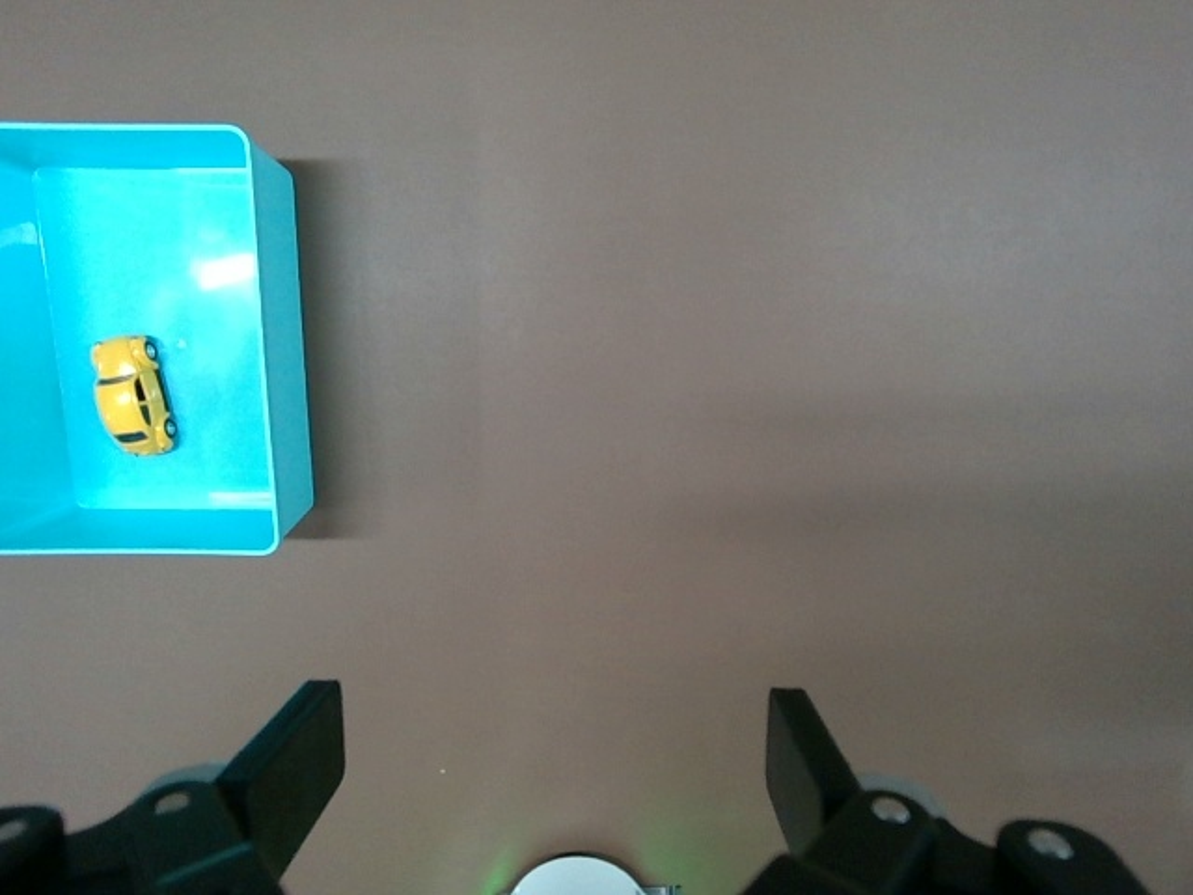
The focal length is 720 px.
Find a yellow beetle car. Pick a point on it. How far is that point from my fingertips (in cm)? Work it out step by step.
Where the fingertips would meet: pixel (557, 728), depth ~ 16.4 cm
Yellow beetle car: pixel (131, 396), depth ~ 61.1 cm
Forward = object depth - fingertip depth = 61.1 - 16.4 = 44.7 cm
Right of the fingertips ~ -39.1 cm
Down from the fingertips ~ -11.3 cm
Total distance = sqrt(forward**2 + right**2 + down**2) = sqrt(44.7**2 + (-39.1)**2 + (-11.3)**2) = 60.5 cm
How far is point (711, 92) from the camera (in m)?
0.607
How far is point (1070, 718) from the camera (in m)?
0.718
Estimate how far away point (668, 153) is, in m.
0.616
